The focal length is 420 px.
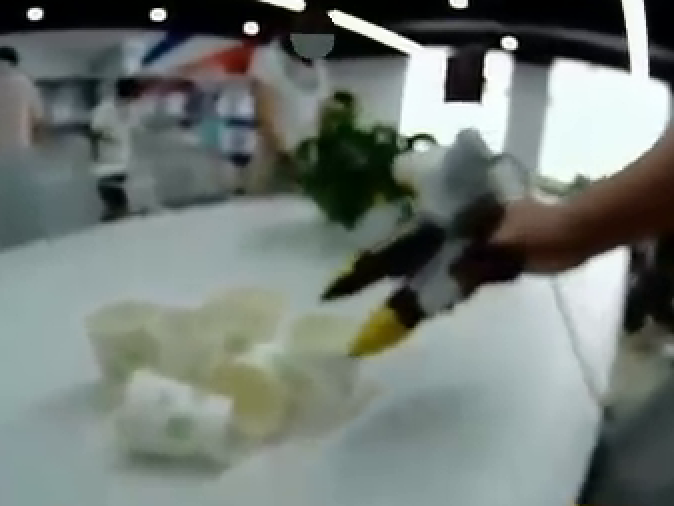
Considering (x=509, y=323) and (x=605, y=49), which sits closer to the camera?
(x=509, y=323)

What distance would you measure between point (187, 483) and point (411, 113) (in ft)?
19.87

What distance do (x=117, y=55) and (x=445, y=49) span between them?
4137 mm

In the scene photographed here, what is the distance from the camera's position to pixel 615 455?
1.043ft

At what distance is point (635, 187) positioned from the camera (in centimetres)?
28.3

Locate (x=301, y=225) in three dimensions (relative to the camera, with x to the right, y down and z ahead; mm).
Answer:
(-96, -77, 1161)

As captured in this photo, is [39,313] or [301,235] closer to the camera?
[39,313]

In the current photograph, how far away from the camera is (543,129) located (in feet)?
15.99

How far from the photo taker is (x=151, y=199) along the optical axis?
7.963 ft

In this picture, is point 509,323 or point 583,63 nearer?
point 509,323

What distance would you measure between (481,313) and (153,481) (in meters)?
0.56

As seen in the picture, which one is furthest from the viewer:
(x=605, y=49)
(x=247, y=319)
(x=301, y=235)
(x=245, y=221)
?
(x=605, y=49)

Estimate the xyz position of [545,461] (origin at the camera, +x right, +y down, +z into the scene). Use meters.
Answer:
(0.201, 0.184, 0.331)

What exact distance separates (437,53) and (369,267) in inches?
232.28

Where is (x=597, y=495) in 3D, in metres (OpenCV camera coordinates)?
(0.240, 0.200, 0.284)

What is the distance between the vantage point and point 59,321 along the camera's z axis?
1.687ft

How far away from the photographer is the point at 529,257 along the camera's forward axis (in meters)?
0.30

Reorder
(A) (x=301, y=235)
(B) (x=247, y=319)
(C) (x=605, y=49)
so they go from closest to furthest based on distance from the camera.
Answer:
(B) (x=247, y=319) → (A) (x=301, y=235) → (C) (x=605, y=49)

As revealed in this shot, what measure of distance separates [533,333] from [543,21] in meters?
4.85

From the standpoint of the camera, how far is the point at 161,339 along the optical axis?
0.33 m

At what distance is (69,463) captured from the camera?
27.2 centimetres

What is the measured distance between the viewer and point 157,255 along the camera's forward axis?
0.83 meters

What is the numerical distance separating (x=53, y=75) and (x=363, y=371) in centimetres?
507.5
